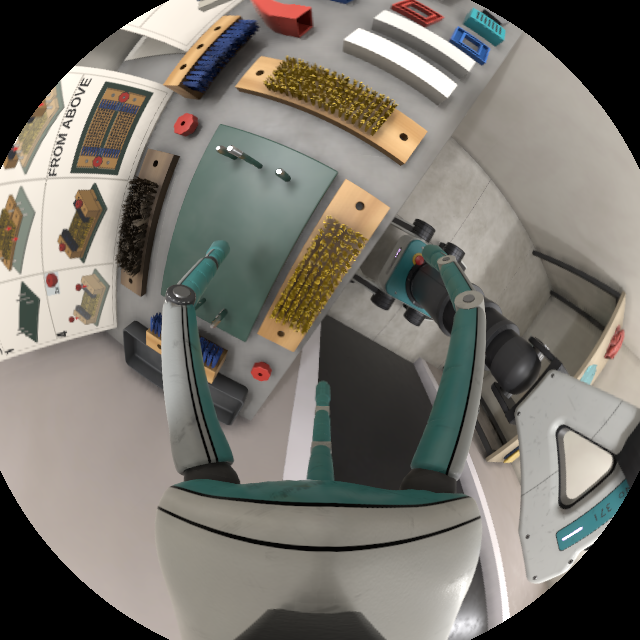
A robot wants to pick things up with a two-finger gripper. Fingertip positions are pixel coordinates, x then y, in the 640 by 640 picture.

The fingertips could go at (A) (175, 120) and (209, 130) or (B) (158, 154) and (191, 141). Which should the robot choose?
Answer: A

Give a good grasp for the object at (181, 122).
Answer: [[178, 143], [201, 110]]

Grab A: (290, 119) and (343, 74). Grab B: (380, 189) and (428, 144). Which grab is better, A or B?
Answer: A

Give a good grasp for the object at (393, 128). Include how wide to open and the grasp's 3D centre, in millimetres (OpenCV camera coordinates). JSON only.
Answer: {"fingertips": [[327, 135], [369, 87]], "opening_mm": 83, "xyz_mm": [30, -216, 141]}

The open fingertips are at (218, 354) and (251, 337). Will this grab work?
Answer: No

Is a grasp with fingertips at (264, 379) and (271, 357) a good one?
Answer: Yes

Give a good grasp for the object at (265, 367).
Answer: [[247, 361], [277, 373]]

